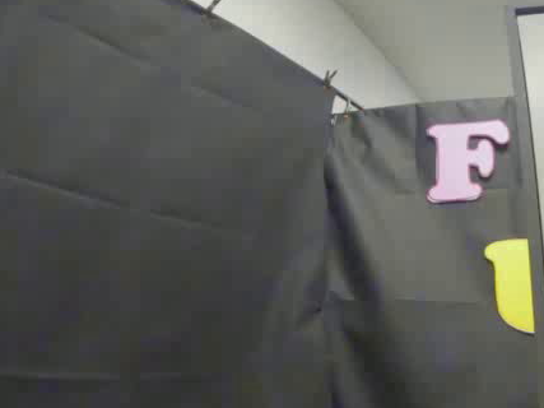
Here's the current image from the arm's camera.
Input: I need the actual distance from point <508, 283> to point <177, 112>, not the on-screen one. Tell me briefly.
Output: Around 109.4 cm, point to point.
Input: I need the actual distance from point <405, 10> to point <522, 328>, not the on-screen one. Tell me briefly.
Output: Around 277.4 cm, point to point.
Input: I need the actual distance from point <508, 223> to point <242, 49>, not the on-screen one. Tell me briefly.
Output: Around 113.7 cm, point to point.
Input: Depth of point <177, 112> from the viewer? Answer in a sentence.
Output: I'd say 113.4 cm.
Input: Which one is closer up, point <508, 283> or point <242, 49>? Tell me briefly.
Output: Should be point <508, 283>.
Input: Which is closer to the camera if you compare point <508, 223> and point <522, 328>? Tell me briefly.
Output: Should be point <522, 328>.
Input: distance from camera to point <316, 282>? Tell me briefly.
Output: Close to 132.2 cm.
